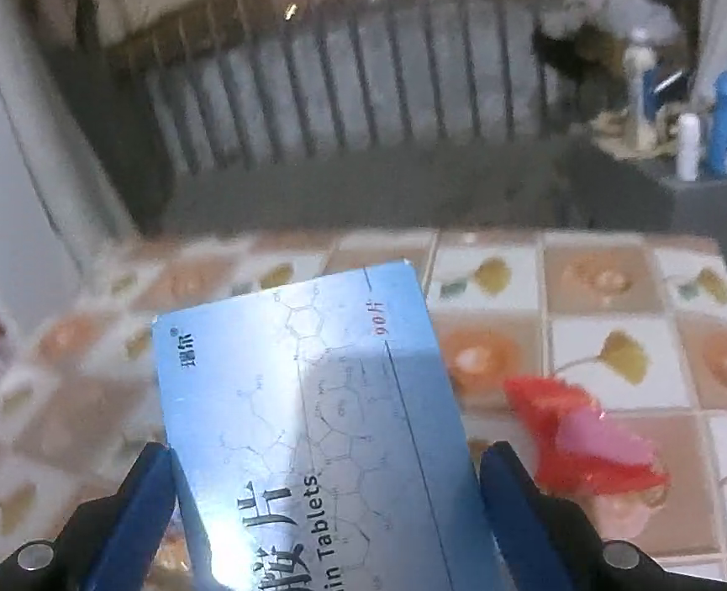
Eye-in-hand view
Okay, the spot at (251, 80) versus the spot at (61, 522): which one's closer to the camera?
the spot at (61, 522)

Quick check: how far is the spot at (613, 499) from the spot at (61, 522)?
33.7 centimetres

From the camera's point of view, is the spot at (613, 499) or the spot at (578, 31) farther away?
the spot at (578, 31)

